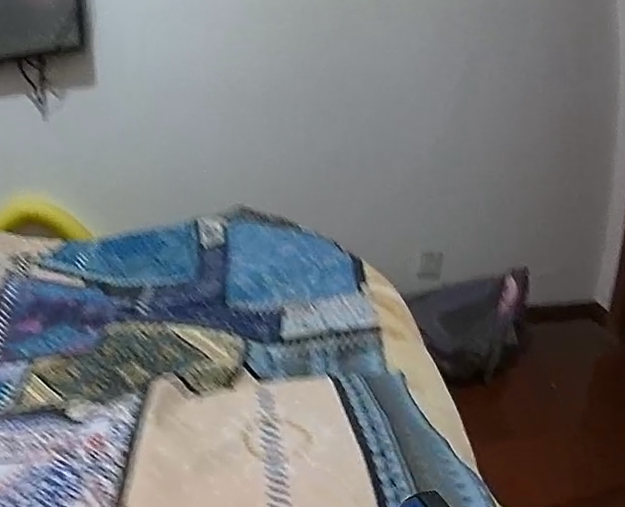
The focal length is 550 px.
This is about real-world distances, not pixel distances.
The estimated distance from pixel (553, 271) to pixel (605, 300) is thirty-two centimetres.
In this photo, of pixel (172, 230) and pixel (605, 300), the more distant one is pixel (605, 300).
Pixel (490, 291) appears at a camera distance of one hundred sixty-five centimetres.
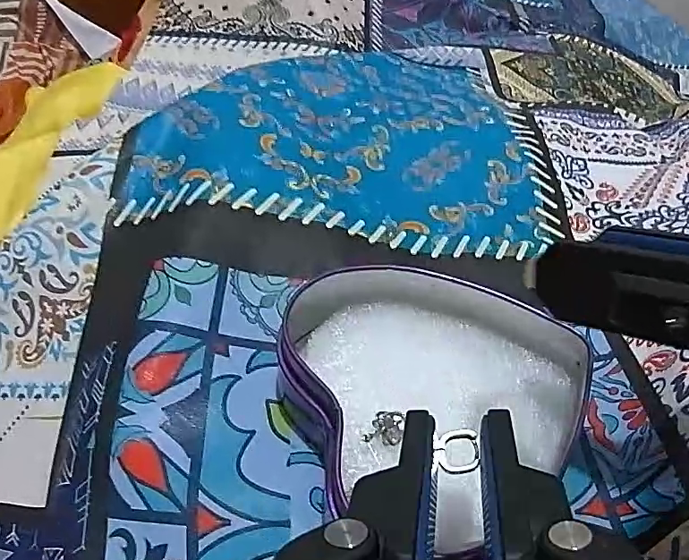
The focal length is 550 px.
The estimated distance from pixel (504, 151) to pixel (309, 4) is thirty-two centimetres.
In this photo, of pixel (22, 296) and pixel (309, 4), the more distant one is pixel (309, 4).
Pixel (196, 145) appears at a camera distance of twenty-five centimetres.
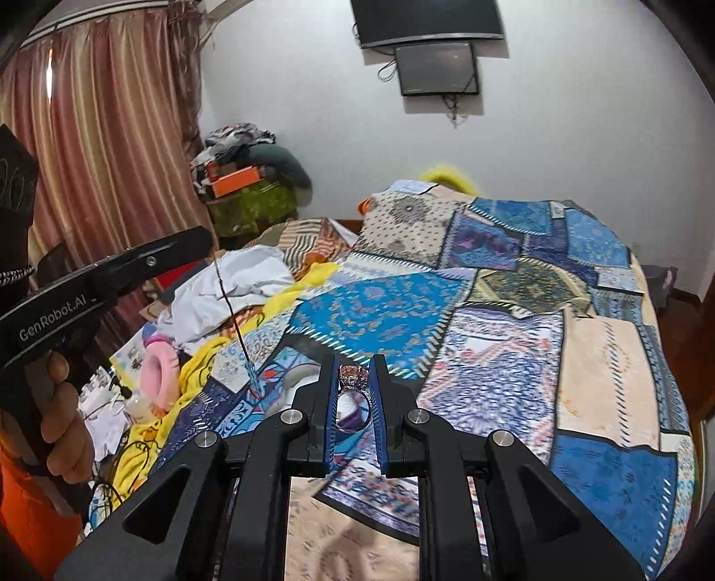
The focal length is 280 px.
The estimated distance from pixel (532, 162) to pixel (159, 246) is one hundred fifty-four centimetres.
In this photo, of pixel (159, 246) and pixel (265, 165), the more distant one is pixel (265, 165).
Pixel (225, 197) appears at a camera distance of one hundred forty-six centimetres.
